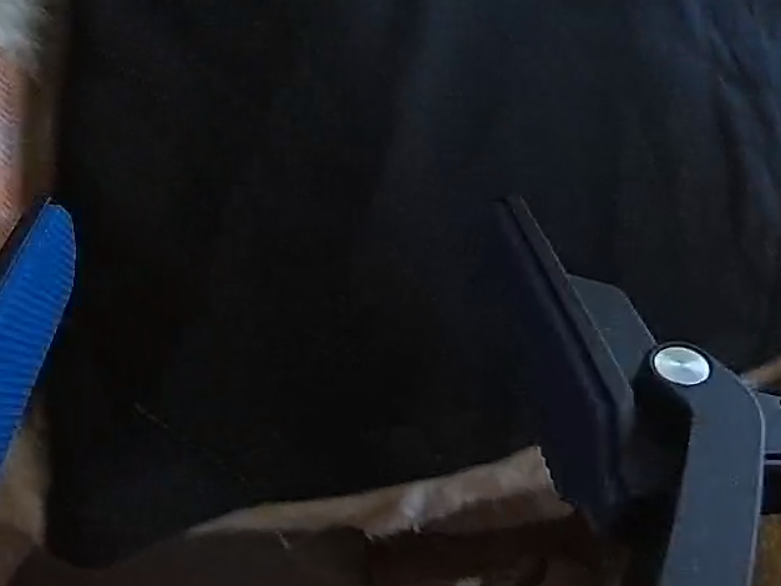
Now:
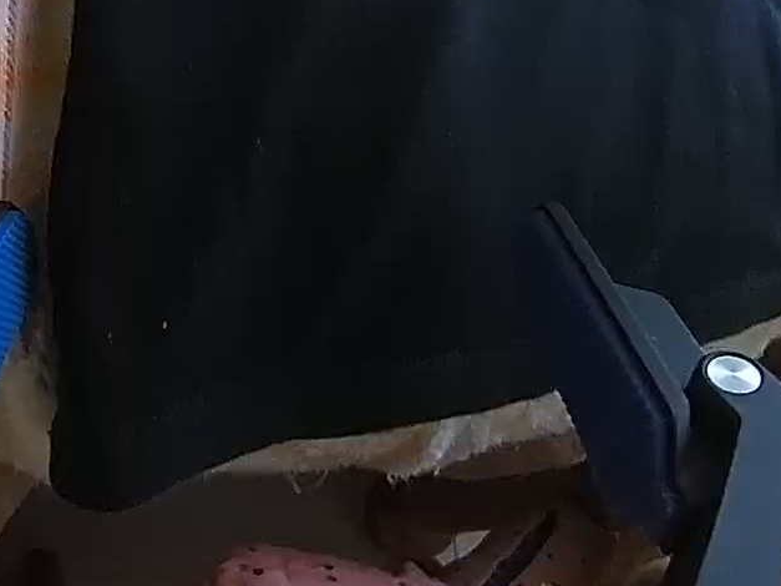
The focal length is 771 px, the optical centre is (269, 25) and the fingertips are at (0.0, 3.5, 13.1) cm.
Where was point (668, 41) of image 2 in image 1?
[615, 129]
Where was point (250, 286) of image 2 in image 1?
[220, 371]
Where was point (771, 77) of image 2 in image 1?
[725, 152]
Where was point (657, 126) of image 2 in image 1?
[604, 210]
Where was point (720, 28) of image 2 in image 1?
[670, 110]
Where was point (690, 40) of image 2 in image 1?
[638, 126]
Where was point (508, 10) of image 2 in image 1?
[454, 115]
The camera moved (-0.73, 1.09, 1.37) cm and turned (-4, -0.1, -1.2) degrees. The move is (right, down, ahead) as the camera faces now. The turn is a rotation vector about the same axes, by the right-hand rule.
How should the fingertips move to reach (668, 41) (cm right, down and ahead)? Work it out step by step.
Match in image 1: (615, 129)
Lens distortion: too large to triangulate
Depth by eye ≈ 15.6 cm
Right of the camera ≈ 8.9 cm
Down from the camera ≈ 0.4 cm
From the fingertips = (right, down, depth) - fingertips = (8.9, 0.4, 15.6) - (0.0, 3.5, 13.1) = (8.9, -3.1, 2.5) cm
Between the fingers? no
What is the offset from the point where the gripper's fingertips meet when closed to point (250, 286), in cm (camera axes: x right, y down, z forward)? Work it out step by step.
Match in image 1: (220, 371)
Lens distortion: too large to triangulate
Depth by eye ≈ 11.5 cm
Right of the camera ≈ -0.3 cm
Down from the camera ≈ 4.1 cm
From the fingertips = (right, down, depth) - fingertips = (-0.3, 4.1, 11.5) - (0.0, 3.5, 13.1) = (-0.3, 0.6, -1.6) cm
Between the fingers? yes
